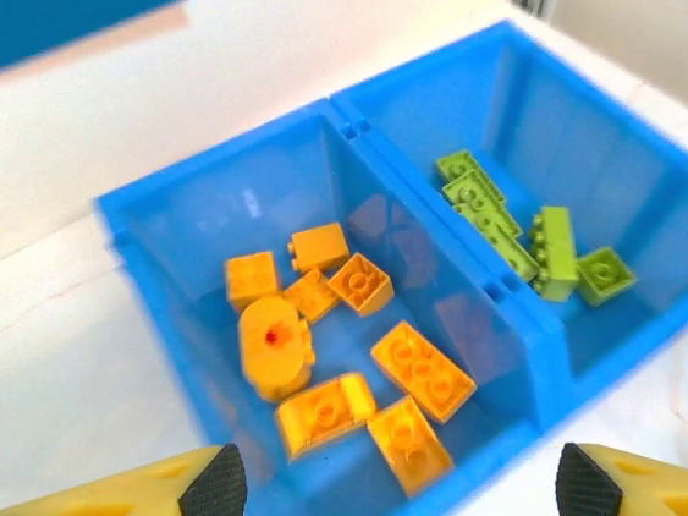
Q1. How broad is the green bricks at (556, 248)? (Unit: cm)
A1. About 2.9cm.

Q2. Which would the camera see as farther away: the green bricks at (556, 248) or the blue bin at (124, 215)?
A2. The green bricks.

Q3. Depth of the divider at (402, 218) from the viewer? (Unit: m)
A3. About 0.276m.

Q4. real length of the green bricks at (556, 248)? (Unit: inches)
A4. About 2.8in.

